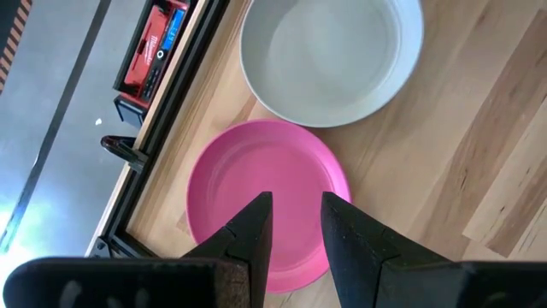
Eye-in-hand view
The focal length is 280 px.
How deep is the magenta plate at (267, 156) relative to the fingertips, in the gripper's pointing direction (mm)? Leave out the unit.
219
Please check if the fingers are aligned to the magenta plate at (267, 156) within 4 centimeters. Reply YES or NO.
NO.
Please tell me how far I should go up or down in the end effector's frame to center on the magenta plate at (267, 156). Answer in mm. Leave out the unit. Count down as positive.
60
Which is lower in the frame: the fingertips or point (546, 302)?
Point (546, 302).
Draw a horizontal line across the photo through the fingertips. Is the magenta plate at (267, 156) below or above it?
Above.
